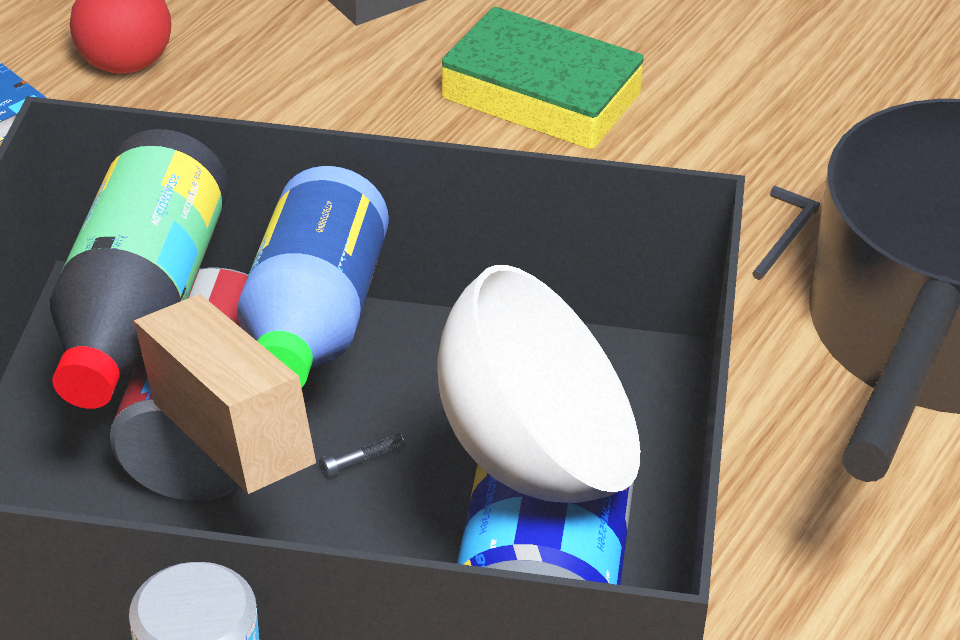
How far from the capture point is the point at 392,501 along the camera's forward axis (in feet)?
3.50

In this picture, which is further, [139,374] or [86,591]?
[139,374]

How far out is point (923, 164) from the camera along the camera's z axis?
1.22m

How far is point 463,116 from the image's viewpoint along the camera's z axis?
1.32m

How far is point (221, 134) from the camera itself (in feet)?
3.67

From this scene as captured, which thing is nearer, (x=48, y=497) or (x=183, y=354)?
(x=183, y=354)

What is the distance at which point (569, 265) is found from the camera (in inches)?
45.08

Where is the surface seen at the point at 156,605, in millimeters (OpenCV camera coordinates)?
(-135, 119, 845)

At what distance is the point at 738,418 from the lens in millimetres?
1123

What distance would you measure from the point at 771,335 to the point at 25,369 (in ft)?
1.40

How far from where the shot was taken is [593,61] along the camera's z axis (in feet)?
4.32

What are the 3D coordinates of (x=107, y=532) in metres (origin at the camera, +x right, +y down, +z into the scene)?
(-0.165, 0.094, 0.899)

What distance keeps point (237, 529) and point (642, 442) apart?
0.23 meters

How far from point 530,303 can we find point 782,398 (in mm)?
214

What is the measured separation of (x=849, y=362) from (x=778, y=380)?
0.04m

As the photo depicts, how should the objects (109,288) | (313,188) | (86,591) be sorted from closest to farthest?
(86,591) → (109,288) → (313,188)

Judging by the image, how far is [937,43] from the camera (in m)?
1.40
